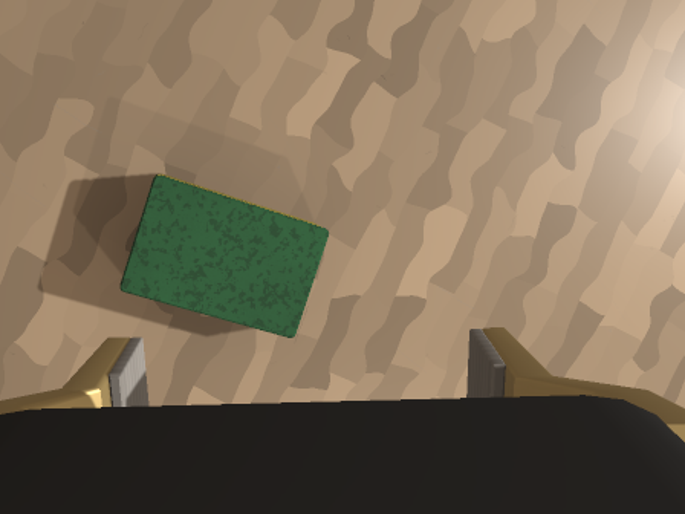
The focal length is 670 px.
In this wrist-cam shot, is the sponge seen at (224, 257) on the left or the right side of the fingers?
Left

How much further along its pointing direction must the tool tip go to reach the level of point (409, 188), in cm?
About 25.7 centimeters

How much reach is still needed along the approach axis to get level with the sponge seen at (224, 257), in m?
About 0.201 meters

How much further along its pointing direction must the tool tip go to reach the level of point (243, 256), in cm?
About 20.3 centimeters

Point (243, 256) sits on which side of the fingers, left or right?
Left

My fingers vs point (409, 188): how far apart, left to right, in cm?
Right by 6.2 centimeters

